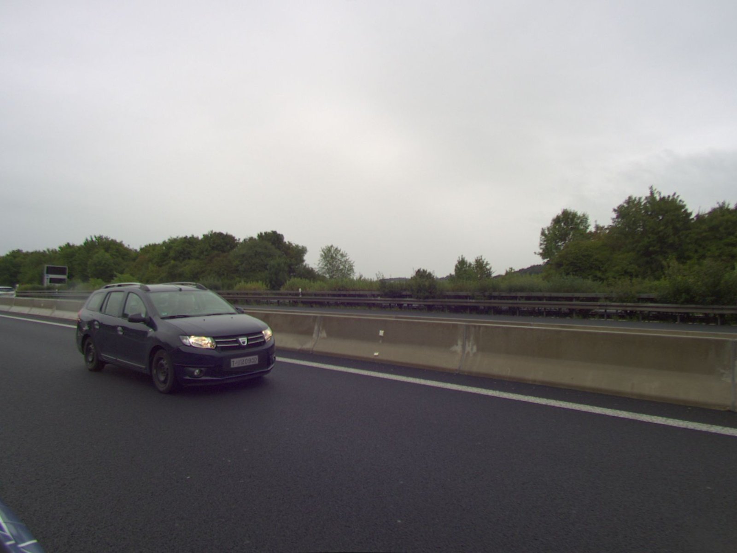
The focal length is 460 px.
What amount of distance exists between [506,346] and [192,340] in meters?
4.90

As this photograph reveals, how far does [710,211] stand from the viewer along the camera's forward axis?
40823mm

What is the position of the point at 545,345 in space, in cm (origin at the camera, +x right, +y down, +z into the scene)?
(262, 99, 691)

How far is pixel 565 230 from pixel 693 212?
1511 centimetres

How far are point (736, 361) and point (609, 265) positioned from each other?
41605 mm

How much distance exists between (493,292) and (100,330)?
19.9m

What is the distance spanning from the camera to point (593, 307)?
20.8 meters

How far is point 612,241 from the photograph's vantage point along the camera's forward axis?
45.9m

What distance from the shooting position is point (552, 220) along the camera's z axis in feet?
184

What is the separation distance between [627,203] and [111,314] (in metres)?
46.5

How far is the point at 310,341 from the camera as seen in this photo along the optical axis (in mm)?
9996

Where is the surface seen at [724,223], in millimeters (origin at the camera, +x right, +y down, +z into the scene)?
(29663, -4309, 39294)

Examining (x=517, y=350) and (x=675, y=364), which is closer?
(x=675, y=364)

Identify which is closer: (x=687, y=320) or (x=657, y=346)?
(x=657, y=346)

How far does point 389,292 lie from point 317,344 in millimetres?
18176

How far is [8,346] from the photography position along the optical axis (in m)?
11.5

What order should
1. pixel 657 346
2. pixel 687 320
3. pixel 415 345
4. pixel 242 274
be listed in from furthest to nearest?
1. pixel 242 274
2. pixel 687 320
3. pixel 415 345
4. pixel 657 346

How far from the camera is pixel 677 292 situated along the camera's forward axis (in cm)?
1879

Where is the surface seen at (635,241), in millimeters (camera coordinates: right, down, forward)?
(24319, -3084, 42752)

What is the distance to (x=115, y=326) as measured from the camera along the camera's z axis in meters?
7.23

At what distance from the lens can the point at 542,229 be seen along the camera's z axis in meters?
55.9

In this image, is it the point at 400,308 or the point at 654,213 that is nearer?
the point at 400,308

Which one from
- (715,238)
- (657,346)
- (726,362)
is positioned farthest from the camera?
(715,238)
